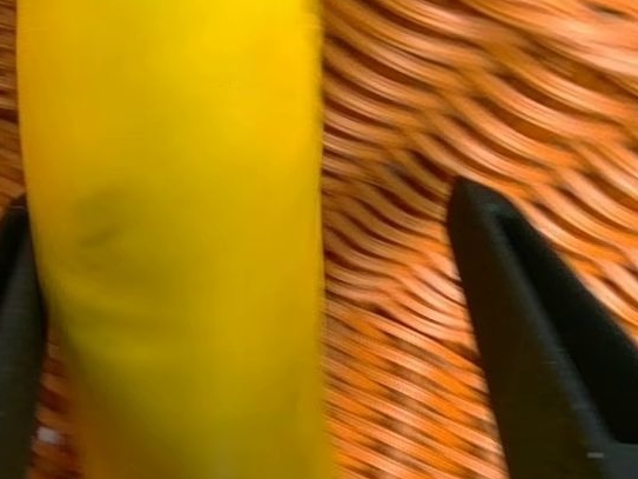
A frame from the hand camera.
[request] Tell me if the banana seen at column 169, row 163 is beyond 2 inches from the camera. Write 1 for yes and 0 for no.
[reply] 1
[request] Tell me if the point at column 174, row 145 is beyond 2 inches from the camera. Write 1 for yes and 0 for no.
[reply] 1
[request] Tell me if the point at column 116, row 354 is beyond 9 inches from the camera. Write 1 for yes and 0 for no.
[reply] 0
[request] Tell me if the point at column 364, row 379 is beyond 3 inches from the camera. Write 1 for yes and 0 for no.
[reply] 1
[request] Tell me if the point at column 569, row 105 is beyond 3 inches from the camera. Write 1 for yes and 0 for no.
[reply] 1
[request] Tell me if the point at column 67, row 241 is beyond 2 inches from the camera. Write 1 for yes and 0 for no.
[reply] 1
